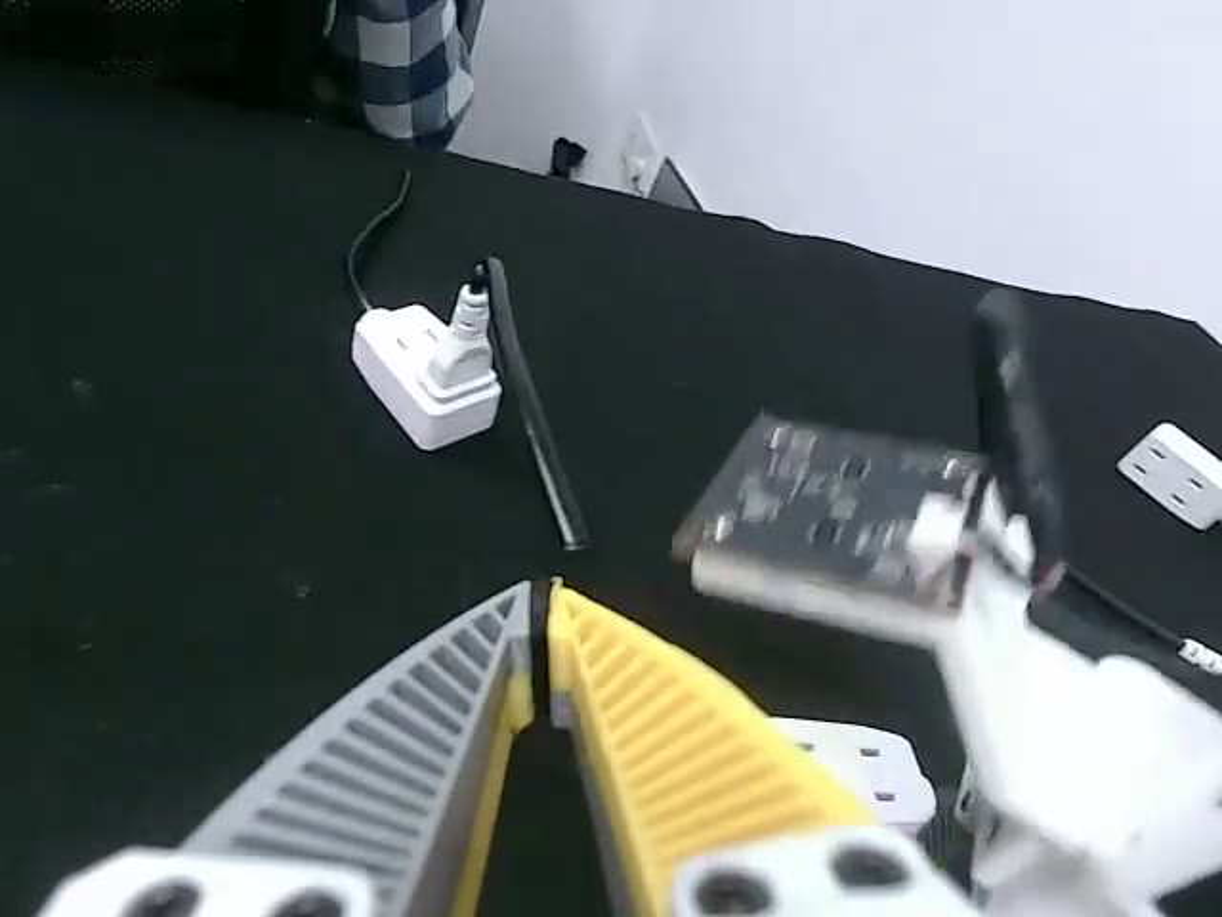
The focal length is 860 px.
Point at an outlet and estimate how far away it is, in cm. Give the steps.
Location: (1175, 469)
Edge pixels: (1159, 505), (1205, 448)
Apparent size = sqrt((1205 - 1159)^2 + (505 - 448)^2) = 73 px
Physical size: about 3.6 cm
Depth = focal length * physical size / apparent size = 860 * 3.6 / 73 = 42.4 cm
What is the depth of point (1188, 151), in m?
0.665
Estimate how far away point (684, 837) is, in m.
0.084
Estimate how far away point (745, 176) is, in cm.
109.7
